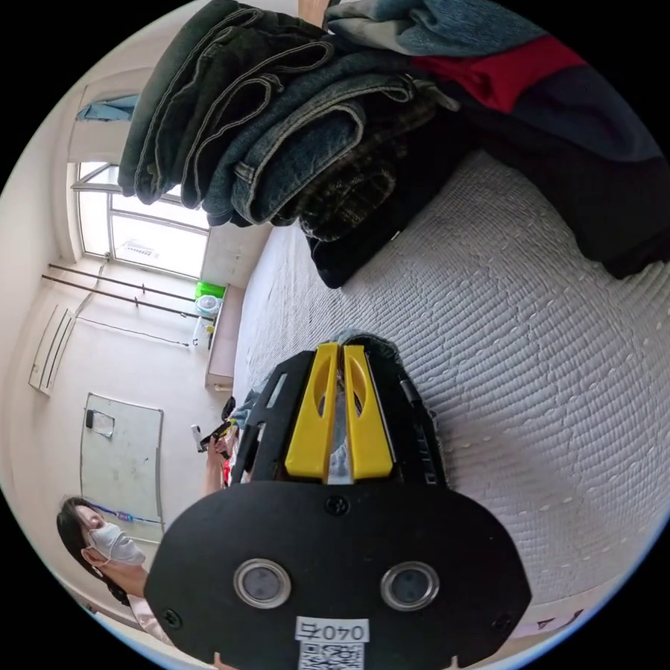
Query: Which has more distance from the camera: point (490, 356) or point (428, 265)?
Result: point (428, 265)
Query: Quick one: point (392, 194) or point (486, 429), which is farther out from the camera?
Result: point (392, 194)
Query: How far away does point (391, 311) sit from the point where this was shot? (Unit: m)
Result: 0.282
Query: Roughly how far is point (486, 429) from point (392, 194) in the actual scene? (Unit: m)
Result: 0.296
